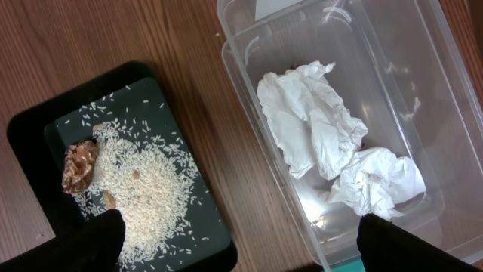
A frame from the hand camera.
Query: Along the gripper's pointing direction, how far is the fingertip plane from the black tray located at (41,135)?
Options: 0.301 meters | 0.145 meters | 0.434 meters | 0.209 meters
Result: 0.209 meters
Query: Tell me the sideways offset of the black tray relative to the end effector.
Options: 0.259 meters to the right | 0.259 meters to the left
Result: 0.259 meters to the left
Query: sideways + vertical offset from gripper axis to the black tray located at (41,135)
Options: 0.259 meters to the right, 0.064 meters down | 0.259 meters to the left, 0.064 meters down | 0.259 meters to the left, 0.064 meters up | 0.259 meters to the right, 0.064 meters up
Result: 0.259 meters to the left, 0.064 meters down
